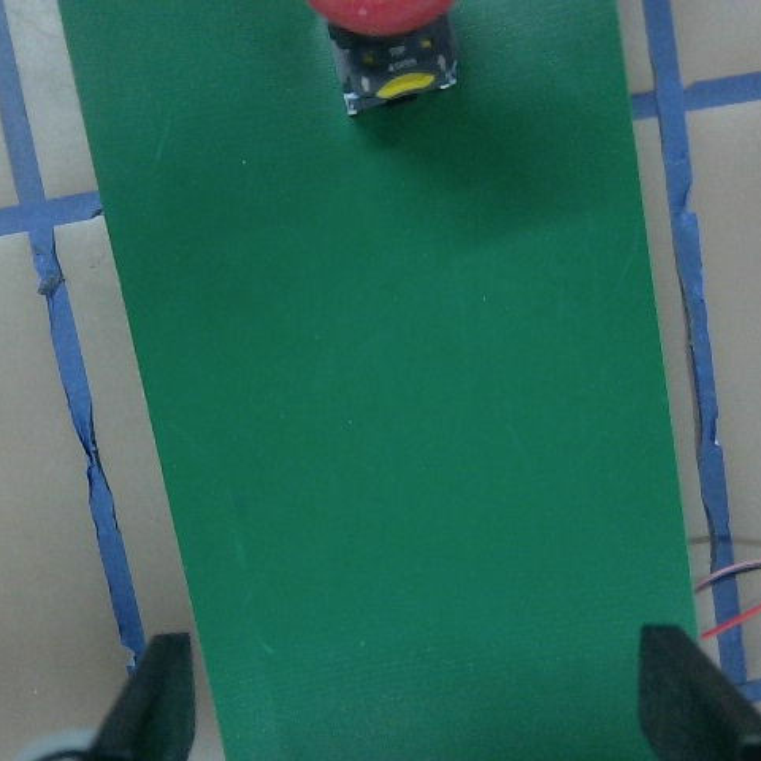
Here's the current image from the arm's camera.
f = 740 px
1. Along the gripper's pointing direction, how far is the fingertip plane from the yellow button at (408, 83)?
Estimated 4.2 cm.
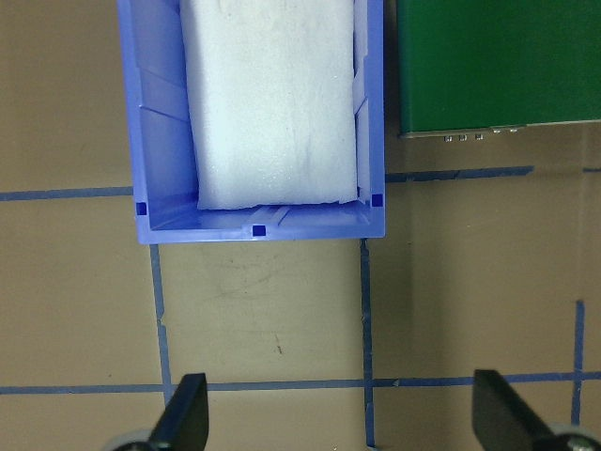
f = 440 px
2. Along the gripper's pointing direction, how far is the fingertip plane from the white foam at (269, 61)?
Estimated 29.4 cm.
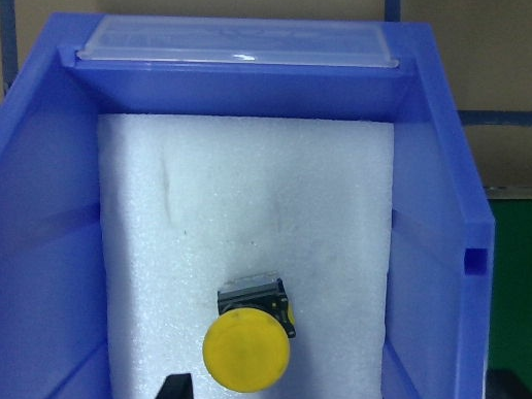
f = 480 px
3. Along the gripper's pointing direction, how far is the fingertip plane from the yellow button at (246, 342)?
Estimated 4.9 cm.
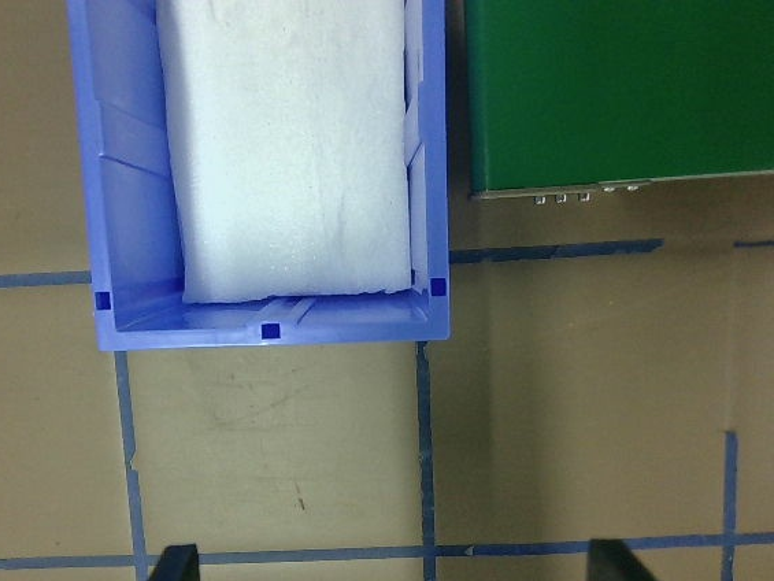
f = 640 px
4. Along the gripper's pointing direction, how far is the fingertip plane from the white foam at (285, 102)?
Estimated 30.4 cm.
